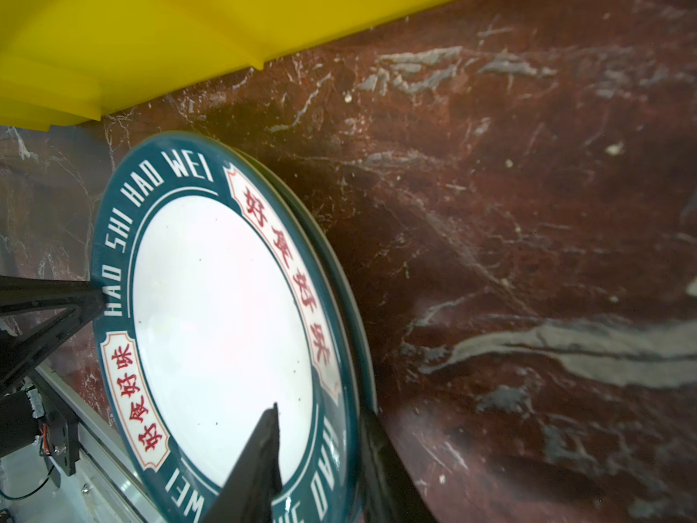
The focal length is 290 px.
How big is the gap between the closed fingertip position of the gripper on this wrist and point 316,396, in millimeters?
24

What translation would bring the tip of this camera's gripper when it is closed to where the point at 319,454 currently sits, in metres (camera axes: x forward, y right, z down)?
(0.021, 0.000, 0.022)

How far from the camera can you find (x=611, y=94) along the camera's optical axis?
0.281 ft

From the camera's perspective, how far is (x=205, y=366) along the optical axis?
16.3 cm

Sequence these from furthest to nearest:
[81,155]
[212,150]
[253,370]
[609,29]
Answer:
[81,155], [253,370], [212,150], [609,29]

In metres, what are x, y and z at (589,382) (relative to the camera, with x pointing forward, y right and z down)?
(0.096, 0.069, 0.033)

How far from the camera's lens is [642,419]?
92mm

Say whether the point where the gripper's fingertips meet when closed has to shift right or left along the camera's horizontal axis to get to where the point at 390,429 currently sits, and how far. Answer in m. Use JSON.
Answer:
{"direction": "right", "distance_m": 0.029}

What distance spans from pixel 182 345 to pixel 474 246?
16.6 centimetres

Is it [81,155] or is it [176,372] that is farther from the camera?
[81,155]

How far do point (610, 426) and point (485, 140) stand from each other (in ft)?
0.28

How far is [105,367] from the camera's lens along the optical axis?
0.18 m

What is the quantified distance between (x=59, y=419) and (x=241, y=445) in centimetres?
31.3

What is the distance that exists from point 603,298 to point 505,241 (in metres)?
0.03

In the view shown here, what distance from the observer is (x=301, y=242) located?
8.7cm

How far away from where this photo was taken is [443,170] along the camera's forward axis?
0.346 ft

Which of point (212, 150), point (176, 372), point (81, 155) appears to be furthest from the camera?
point (81, 155)

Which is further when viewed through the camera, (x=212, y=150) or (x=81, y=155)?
(x=81, y=155)

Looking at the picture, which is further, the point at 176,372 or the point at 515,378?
the point at 176,372

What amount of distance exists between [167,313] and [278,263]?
107mm

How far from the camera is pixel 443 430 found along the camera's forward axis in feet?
0.38

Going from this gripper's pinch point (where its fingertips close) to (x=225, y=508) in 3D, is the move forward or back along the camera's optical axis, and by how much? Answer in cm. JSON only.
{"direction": "back", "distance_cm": 3.7}

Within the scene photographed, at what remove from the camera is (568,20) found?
87mm

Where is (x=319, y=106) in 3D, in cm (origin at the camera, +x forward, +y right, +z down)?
(12.3, -1.3, -6.2)

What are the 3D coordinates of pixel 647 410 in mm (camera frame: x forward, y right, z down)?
(91, 80, 38)

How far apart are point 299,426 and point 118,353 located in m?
0.15

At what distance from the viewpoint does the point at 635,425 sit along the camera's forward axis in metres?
0.09
